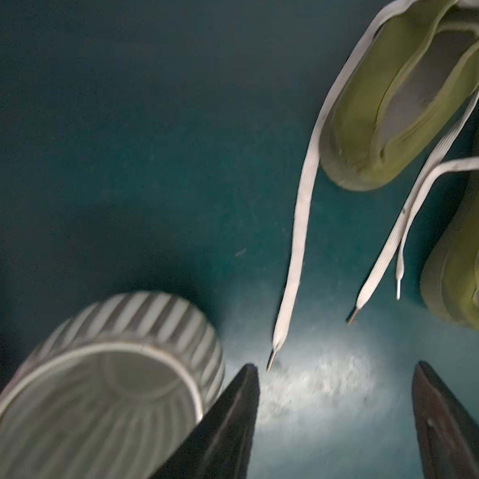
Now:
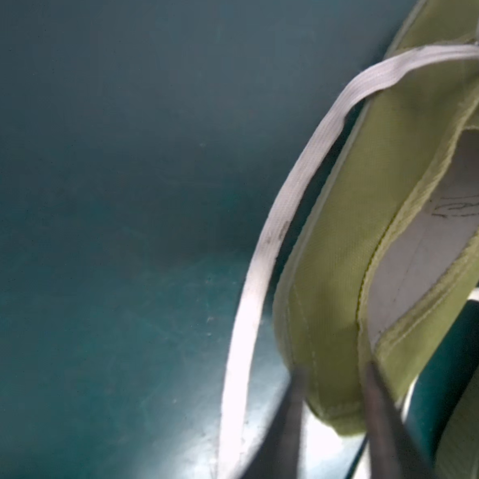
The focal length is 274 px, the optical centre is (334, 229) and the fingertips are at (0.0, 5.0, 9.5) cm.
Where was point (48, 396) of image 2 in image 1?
[206, 188]
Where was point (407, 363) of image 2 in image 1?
[400, 155]
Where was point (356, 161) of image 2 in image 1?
[377, 47]
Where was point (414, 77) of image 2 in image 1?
[415, 6]
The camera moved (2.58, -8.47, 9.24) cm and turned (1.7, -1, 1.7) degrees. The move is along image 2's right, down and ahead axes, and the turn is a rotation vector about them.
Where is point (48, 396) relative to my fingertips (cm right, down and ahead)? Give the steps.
Match in image 1: (206, 188)
Lens distortion: small
Without the rotation = (206, 188) rotated by (-1.7, 1, -1.7) degrees = (211, 200)
Parallax in y = 200 - 396 = -196 px
Pixels from centre = 200 - 229 = -29 px
Depth = (focal length * move down - pixels from centre * move ahead) / parallax = (274 * (-8.47) - (-29) * 9.24) / (-196) = (-2320.78 - (-267.96)) / (-196) = -2052.82 / (-196) = 10.5 cm
Right of the camera: about -11.0 cm
Down from the camera: about 6.0 cm
Offset = (right, down, depth) - fingertips = (-11.0, 6.0, 10.5) - (0.0, 5.0, 9.5) = (-11.0, 1.0, 1.0) cm
Would closing now pinch that exact spot? no
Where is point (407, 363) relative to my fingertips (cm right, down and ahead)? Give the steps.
Match in image 1: (400, 155)
Lens distortion: small, but non-square pixels can throw off triangulation
Estimated depth: about 10.0 cm
Right of the camera: about 2.7 cm
Down from the camera: about 4.6 cm
Offset = (right, down, depth) - fingertips = (2.7, 4.6, 10.0) - (0.0, 5.0, 9.5) = (2.7, -0.4, 0.5) cm
Would closing now pinch that exact spot? maybe
